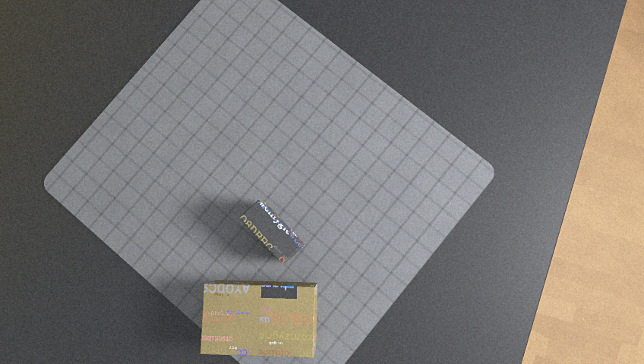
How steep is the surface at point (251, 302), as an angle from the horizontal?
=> about 0°
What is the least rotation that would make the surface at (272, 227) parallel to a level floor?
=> about 0°
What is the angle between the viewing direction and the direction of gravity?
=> about 7°
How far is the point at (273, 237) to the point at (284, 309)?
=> about 0.07m
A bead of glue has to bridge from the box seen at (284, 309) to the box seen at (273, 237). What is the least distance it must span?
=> about 0.02m
